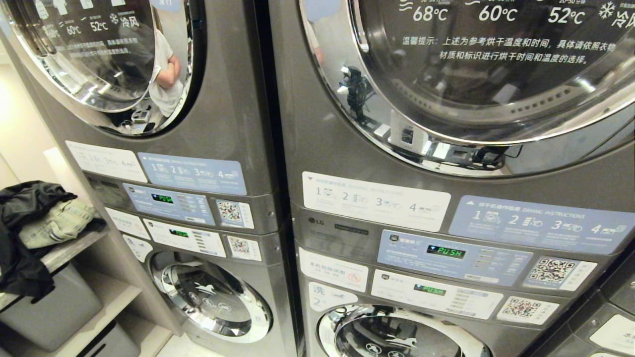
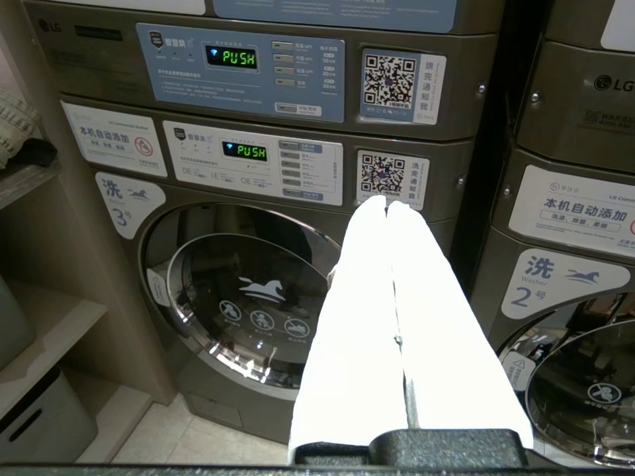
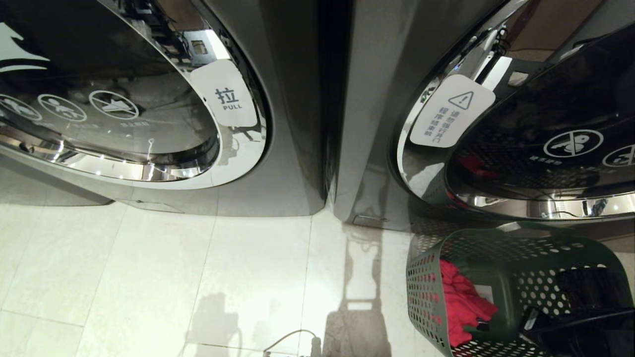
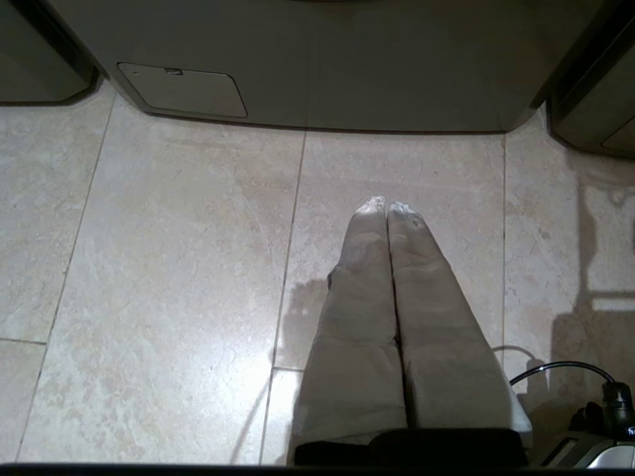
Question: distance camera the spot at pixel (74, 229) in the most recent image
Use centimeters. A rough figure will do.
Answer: 71

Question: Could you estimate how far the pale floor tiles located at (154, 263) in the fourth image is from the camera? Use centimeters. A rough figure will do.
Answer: 69

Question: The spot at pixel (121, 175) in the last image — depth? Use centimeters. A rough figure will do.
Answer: 73

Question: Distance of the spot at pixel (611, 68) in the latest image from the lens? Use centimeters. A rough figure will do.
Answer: 53

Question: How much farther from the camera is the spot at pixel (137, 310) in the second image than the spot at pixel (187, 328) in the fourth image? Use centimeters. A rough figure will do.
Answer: 43

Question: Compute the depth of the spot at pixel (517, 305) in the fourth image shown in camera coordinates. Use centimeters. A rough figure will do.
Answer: 64

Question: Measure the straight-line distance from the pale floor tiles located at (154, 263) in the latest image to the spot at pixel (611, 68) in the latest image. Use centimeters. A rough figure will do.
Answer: 69

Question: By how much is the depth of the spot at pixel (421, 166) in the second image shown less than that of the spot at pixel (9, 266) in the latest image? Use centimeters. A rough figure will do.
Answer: 11

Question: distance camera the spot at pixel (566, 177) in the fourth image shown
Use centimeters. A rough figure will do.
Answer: 68

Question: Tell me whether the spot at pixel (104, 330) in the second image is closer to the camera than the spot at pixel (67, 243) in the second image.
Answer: no

